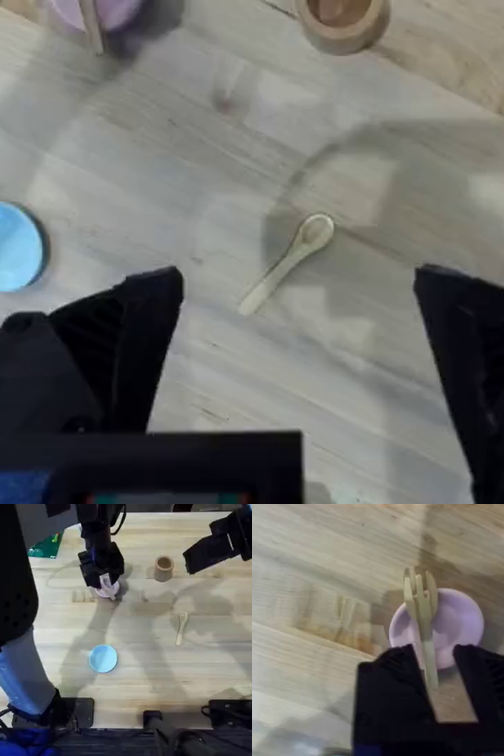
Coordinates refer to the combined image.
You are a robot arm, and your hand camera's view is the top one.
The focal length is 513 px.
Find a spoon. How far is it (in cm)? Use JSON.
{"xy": [289, 263], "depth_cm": 42.7}
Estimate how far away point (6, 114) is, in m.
0.43
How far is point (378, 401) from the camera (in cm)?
44.4
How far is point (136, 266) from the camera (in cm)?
44.1
